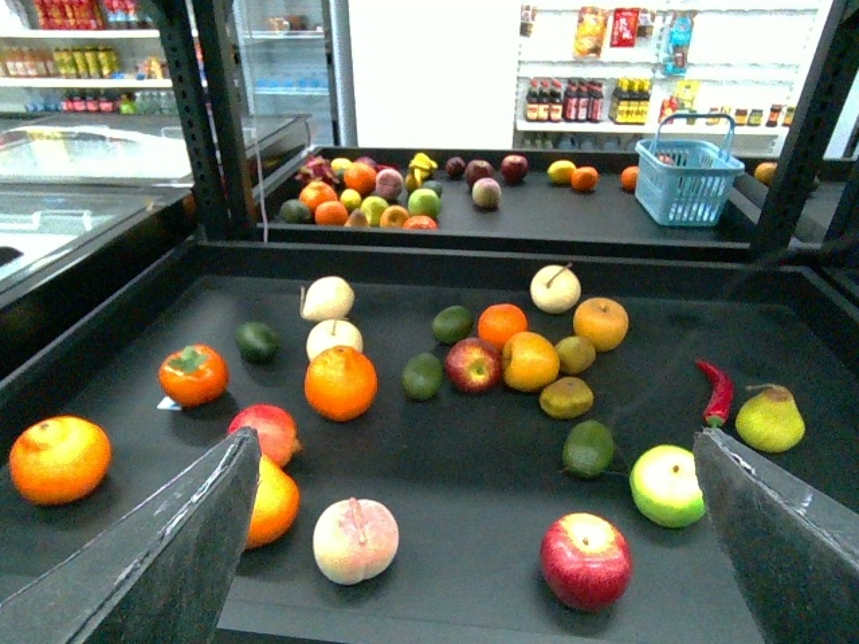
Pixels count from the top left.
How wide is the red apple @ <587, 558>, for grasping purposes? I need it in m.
Approximately 0.082m.
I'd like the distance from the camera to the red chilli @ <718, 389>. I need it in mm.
Approximately 803mm.
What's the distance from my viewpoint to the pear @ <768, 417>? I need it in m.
Approximately 0.695m.
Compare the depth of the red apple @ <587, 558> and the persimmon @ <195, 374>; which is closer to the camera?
The red apple.
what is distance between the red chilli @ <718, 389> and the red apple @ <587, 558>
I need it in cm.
Approximately 44.5cm.
